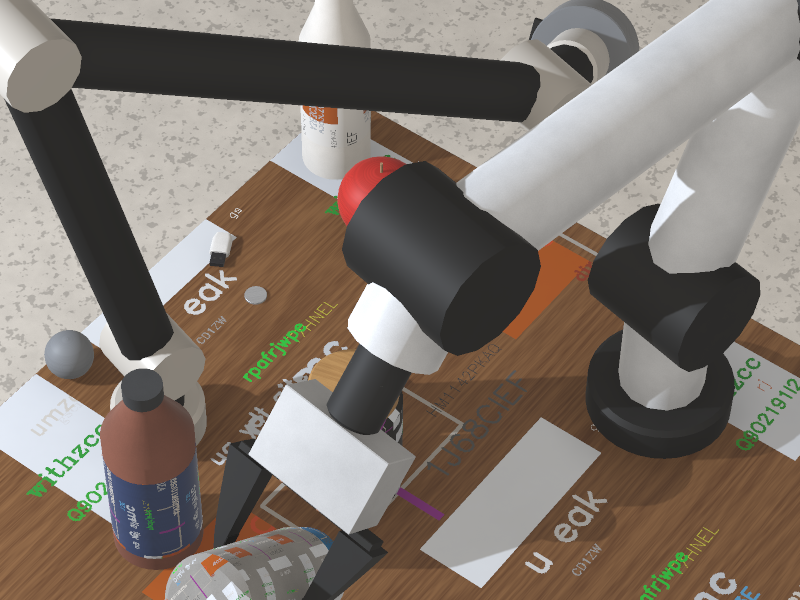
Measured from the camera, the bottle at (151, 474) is 1.84 m away.
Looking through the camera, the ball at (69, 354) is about 2.02 m away.
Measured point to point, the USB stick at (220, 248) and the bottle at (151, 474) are 0.34 m apart.
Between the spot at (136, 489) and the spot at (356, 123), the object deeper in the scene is the spot at (356, 123).
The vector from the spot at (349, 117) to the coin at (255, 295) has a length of 0.17 m.
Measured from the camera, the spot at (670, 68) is 1.71 m away.
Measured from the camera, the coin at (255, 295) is 2.11 m away.
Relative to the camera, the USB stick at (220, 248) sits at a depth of 2.13 m.
